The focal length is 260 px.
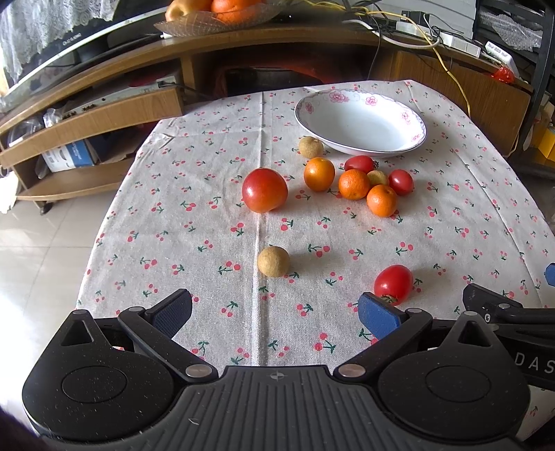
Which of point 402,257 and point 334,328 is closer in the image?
point 334,328

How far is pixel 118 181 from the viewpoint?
535 millimetres

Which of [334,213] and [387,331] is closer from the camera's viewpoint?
[387,331]

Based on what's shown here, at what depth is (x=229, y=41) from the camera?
1.108ft

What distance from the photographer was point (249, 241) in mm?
237

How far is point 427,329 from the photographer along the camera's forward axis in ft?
0.26

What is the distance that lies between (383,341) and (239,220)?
0.20 m

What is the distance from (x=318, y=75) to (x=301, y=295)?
441 millimetres

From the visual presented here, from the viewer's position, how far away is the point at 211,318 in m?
0.19

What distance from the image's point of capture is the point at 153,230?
0.814 ft

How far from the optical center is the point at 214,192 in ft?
0.92

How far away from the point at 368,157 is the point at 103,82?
2.154ft

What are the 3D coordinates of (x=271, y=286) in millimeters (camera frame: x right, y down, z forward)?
(-4, 42, 209)

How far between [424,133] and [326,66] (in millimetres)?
301

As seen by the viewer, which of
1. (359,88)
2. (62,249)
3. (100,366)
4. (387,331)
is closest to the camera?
(100,366)

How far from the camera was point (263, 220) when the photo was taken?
25.1 cm

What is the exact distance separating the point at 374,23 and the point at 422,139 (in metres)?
0.29

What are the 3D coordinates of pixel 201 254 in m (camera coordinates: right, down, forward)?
(-0.069, 0.019, 0.229)

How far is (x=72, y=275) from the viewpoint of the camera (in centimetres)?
52.5

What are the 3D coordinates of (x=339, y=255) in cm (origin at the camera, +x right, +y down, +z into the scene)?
(5.5, 1.9, 22.3)

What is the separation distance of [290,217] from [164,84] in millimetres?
357

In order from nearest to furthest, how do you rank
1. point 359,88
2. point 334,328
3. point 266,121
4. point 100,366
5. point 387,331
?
point 100,366 < point 387,331 < point 334,328 < point 266,121 < point 359,88

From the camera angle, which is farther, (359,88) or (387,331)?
(359,88)
